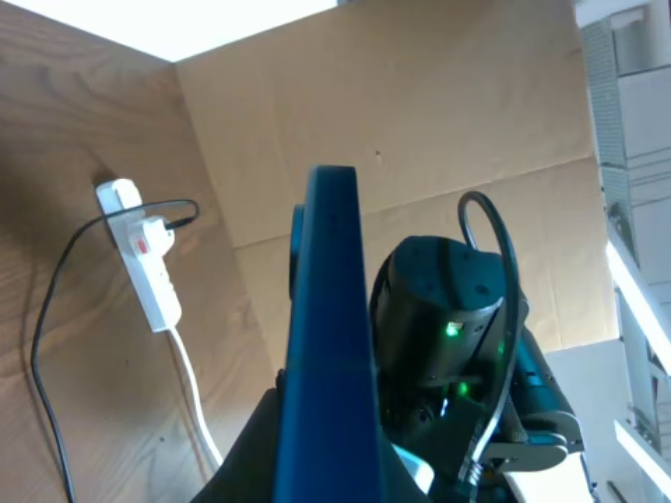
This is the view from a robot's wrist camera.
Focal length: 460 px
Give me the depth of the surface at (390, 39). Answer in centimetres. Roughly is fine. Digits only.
86
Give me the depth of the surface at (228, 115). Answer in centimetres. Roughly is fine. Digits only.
92
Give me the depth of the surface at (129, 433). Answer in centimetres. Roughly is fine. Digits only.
49
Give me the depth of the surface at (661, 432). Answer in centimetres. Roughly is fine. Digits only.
339
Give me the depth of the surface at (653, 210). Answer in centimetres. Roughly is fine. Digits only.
290
